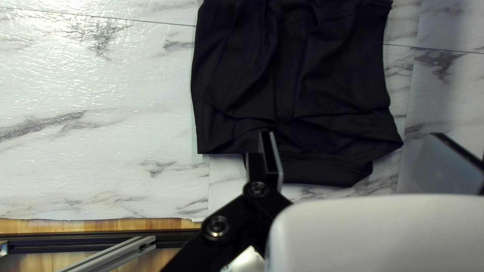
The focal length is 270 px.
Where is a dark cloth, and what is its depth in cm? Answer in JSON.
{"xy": [288, 77], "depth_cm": 37.4}
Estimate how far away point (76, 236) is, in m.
0.372
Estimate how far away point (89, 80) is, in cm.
34.8
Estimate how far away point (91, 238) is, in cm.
37.4
